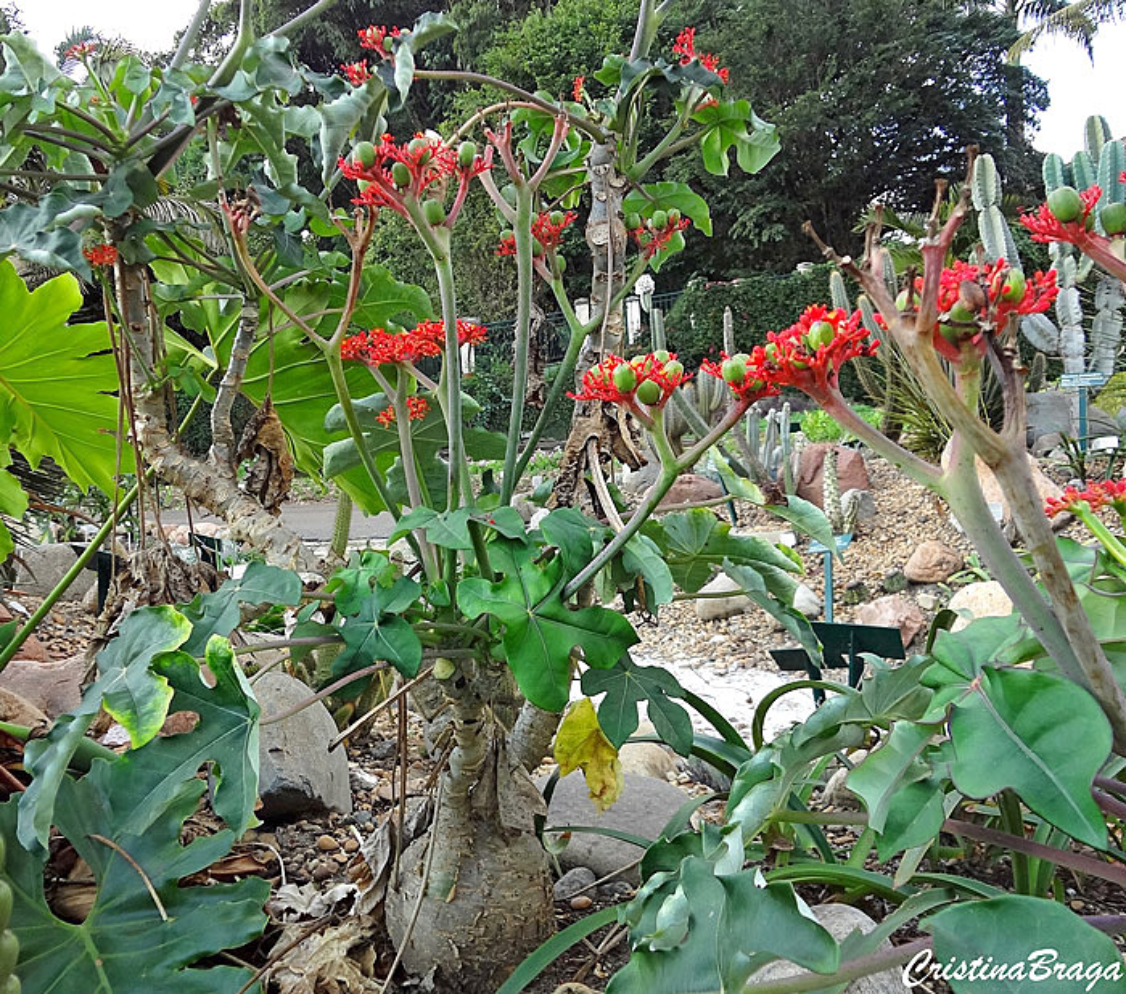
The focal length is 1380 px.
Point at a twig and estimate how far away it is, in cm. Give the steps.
Pixel: (420, 891)
Edges: (386, 993), (441, 782)
Size in pixels = sqrt((441 - 386)^2 + (993 - 782)^2) = 218 px
Physical size ≈ 13.8 cm
Distance from the camera = focal length * physical size / size in pixels = 1380 * 13.8 / 218 = 87.4 cm
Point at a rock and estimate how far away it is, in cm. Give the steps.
Pixel: (840, 930)
Edges: (755, 973), (901, 967)
Size in pixels = sqrt((901 - 755)^2 + (973 - 967)^2) = 146 px
Physical size ≈ 8.7 cm
Distance from the camera = focal length * physical size / size in pixels = 1380 * 8.7 / 146 = 82.2 cm
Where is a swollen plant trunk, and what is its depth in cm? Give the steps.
Pixel: (475, 859)
Edges: (462, 991), (488, 673)
Size in pixels = sqrt((488 - 462)^2 + (991 - 673)^2) = 319 px
Physical size ≈ 20.2 cm
Distance from the camera = focal length * physical size / size in pixels = 1380 * 20.2 / 319 = 87.4 cm
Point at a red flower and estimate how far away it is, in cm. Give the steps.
Pixel: (409, 171)
Edges: (345, 176), (489, 156)
Size in pixels = sqrt((489 - 345)^2 + (176 - 156)^2) = 145 px
Physical size ≈ 8.6 cm
Distance from the camera = focal length * physical size / size in pixels = 1380 * 8.6 / 145 = 81.8 cm
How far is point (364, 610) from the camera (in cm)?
78.1
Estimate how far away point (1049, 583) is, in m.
0.65
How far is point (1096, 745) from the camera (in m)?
0.62
